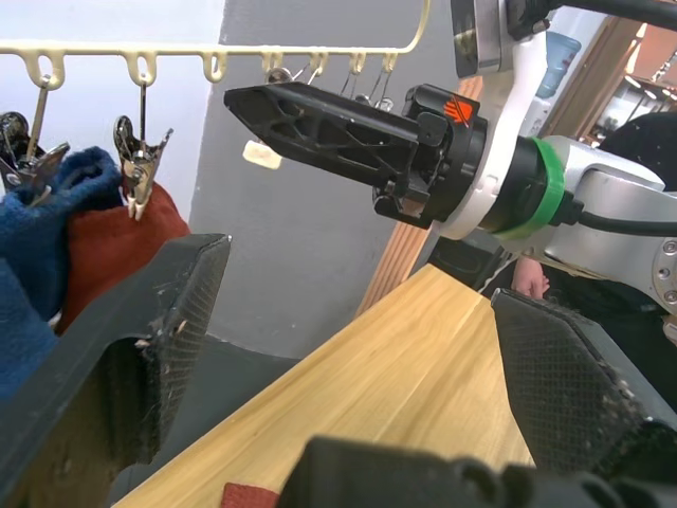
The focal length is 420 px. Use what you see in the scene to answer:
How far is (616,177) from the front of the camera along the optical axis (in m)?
0.172

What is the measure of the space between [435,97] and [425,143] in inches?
0.98

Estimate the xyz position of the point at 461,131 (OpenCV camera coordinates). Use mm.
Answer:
(47, -48, 159)

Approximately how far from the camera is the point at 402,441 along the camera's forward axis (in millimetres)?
359

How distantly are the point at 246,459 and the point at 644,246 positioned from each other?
0.939 ft

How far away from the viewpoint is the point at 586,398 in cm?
6.9

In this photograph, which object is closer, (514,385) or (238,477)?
(514,385)

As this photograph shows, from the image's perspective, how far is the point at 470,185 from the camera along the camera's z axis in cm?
16.6

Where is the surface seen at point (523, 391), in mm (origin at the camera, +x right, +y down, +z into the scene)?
(39, 28, 88)

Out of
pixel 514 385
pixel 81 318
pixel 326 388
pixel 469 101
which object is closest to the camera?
pixel 81 318

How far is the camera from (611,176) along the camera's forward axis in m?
0.173

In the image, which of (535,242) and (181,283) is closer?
(181,283)

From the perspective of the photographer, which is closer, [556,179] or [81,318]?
[81,318]

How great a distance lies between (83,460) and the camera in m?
0.056

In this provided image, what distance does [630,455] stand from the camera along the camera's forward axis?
0.061 metres

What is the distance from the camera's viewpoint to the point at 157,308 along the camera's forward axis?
65 millimetres

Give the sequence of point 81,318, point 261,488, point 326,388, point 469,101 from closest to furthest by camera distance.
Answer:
point 81,318, point 469,101, point 261,488, point 326,388

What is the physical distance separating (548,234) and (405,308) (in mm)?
364

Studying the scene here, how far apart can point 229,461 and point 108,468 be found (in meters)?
0.273

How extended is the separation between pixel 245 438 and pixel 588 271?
27.0 centimetres

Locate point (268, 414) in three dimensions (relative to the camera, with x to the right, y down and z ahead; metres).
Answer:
(-0.060, 0.135, 0.356)

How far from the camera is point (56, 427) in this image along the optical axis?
4.9 cm
